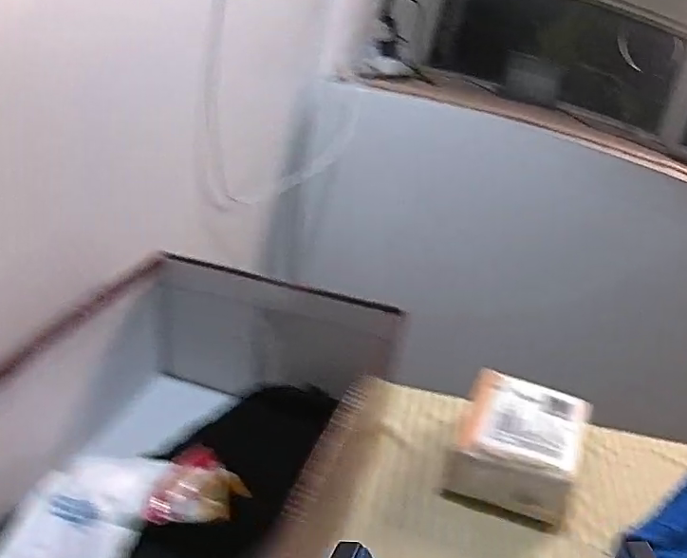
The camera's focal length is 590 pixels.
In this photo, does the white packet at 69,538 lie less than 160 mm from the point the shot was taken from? no
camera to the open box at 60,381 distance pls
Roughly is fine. about 325 mm
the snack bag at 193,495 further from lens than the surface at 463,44 no
